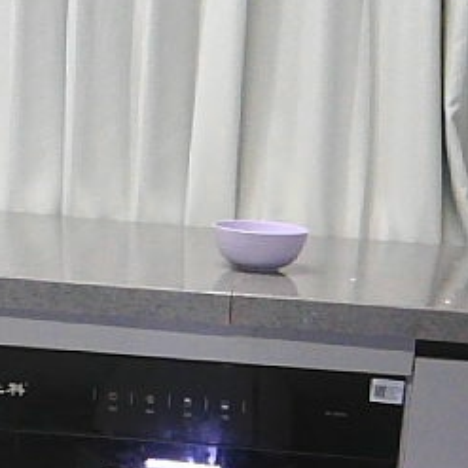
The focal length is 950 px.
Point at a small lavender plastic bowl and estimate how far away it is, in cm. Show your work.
Location: (256, 247)
Endpoints: (218, 246), (302, 246)
Span in the image = 302 − 218 = 84 px
True span ≈ 11.2 cm
Depth = focal length × true span / span in the image = 950 × 11.2 / 84 = 126.7 cm
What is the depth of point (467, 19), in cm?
163.9
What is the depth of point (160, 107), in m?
1.713
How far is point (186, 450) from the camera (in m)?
1.209
